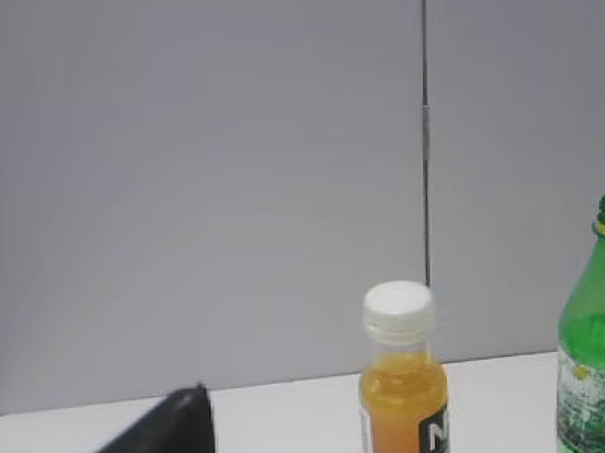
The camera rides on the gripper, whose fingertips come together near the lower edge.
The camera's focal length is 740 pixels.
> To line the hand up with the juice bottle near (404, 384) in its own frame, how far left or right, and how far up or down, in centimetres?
0.3 centimetres to the left, 12.7 centimetres down
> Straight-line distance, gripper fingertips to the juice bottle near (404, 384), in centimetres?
26.2 centimetres
